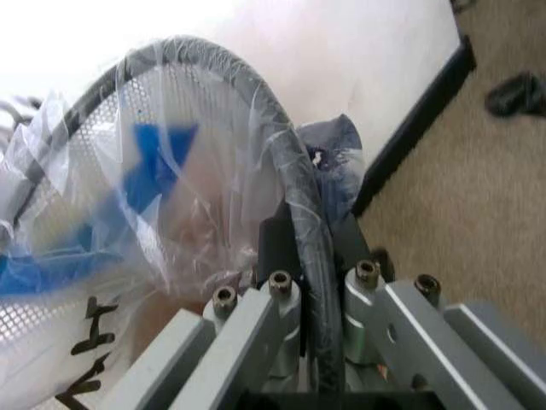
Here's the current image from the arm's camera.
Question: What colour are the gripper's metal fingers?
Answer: Silver-grey

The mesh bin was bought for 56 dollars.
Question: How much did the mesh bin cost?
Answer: The mesh bin cost 56 dollars.

Question: In this picture, how far from the camera is the spot at pixel [59, 176], in centimeters? Return JSON.
Answer: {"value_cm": 17.1}

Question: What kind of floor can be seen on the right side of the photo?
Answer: The floor looks like brownish-beige carpet.

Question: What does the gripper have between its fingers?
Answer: The rim of a mesh bin with a clear plastic liner

